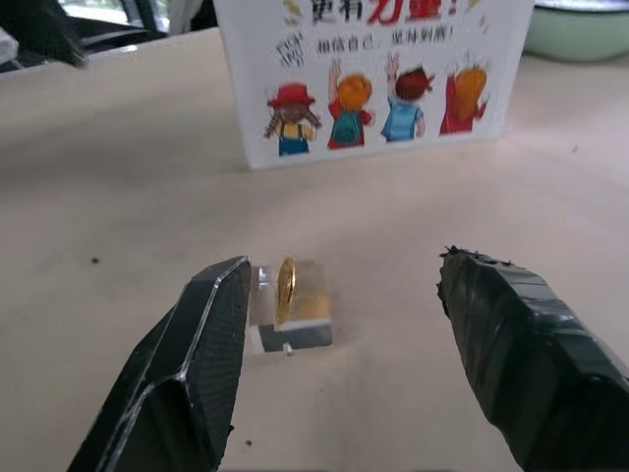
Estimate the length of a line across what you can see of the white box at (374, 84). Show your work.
Real size: about 15.9 cm
Endpoints: (232, 84), (512, 84)
Apparent size = 512 - 232 = 280 px
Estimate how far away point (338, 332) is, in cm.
14.8
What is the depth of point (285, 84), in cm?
20.0
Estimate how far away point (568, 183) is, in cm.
20.0
